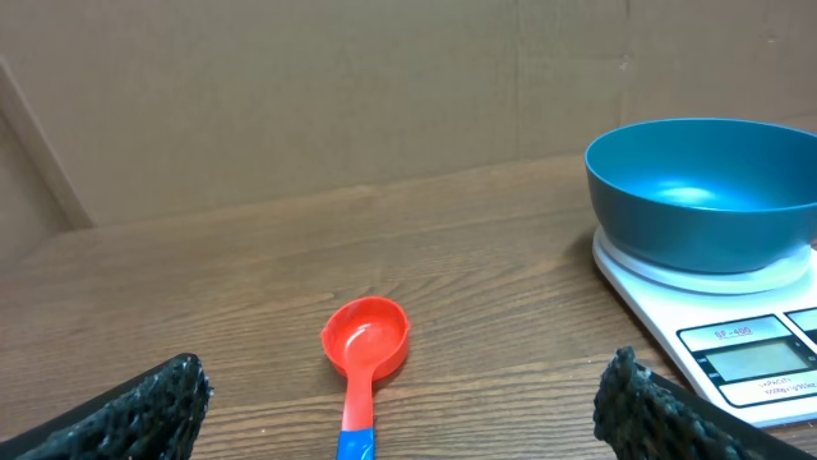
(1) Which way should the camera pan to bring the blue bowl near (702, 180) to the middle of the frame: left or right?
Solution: right
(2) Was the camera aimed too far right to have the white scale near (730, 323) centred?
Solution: no
